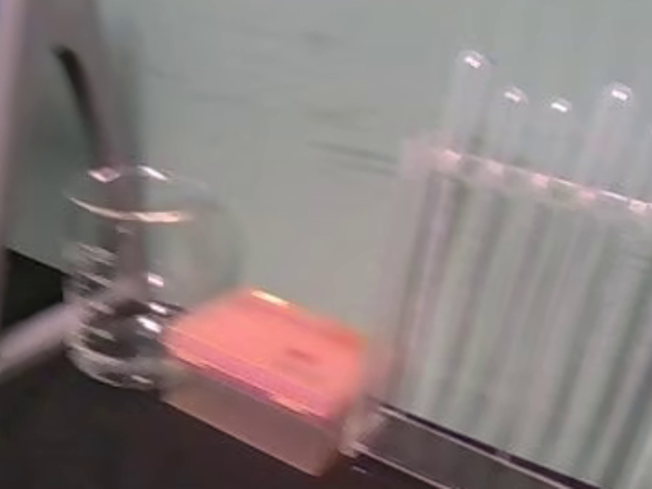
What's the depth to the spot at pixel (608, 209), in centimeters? 37.7 cm
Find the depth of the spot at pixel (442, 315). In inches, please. 17.5 in
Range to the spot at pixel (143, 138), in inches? 20.7 in
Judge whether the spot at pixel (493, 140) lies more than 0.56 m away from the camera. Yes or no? no
